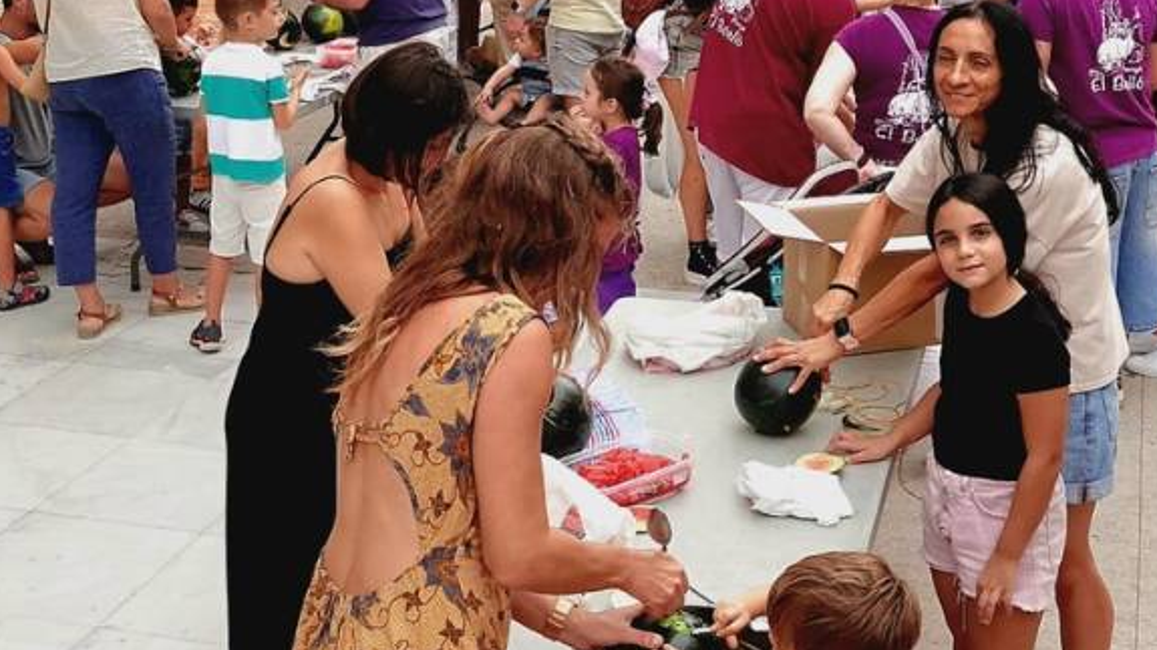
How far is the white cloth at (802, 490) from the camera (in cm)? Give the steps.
Opposite edges: (736, 484), (851, 502)
Actual span ≈ 26.7 cm
Span in the image = sqrt((851 - 736)^2 + (502 - 484)^2) = 116 px
Focal length ≈ 1670 px
Distance = focal length * actual span / span in the image = 1670 * 26.7 / 116 = 384.4 cm
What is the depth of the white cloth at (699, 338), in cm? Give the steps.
Opposite edges: (610, 328), (768, 318)
Actual span ≈ 44.5 cm
Span in the image = sqrt((768 - 610)^2 + (328 - 318)^2) = 158 px
Distance = focal length * actual span / span in the image = 1670 * 44.5 / 158 = 470.3 cm
